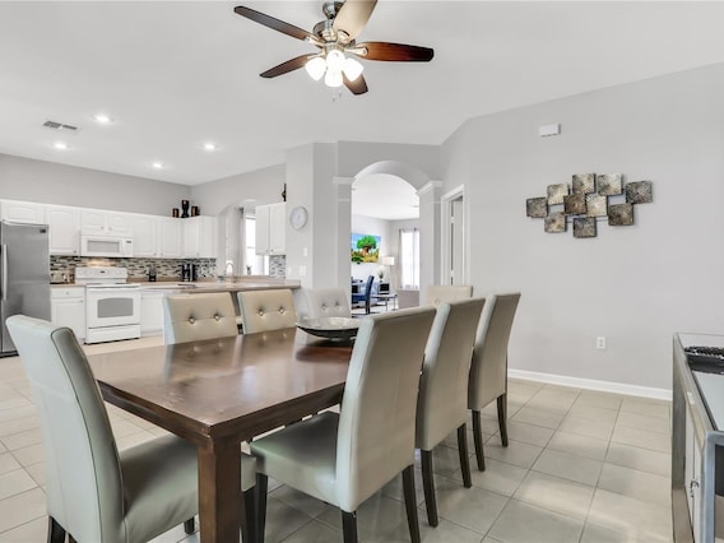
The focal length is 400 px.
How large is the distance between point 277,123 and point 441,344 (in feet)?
11.4

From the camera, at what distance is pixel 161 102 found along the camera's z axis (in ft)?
12.6

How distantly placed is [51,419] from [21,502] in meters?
1.20

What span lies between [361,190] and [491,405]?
5.75 meters

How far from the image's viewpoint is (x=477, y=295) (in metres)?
4.15

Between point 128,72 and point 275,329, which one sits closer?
point 275,329

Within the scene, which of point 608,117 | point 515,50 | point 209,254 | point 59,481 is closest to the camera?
point 59,481

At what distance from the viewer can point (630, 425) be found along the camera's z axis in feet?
8.87

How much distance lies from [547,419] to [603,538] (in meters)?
1.30

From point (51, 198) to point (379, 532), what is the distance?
6560 millimetres

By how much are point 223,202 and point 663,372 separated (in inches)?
249

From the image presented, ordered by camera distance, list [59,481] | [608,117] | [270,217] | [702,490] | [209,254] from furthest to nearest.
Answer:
[209,254] > [270,217] > [608,117] > [59,481] > [702,490]

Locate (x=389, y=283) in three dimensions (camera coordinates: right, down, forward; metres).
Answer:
(0.87, 0.38, 12.49)

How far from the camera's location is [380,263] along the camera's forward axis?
12572mm

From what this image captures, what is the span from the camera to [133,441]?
261cm

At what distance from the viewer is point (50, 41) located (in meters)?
2.84

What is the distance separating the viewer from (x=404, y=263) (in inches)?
507

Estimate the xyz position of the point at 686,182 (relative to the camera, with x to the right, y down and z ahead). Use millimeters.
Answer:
(2591, -707, 3079)

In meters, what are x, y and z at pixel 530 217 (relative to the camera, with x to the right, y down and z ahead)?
(1.64, -0.52, 3.79)

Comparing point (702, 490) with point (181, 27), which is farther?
point (181, 27)

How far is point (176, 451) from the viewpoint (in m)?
1.44

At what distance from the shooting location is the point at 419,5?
7.81 feet

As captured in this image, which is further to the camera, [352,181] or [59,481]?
[352,181]
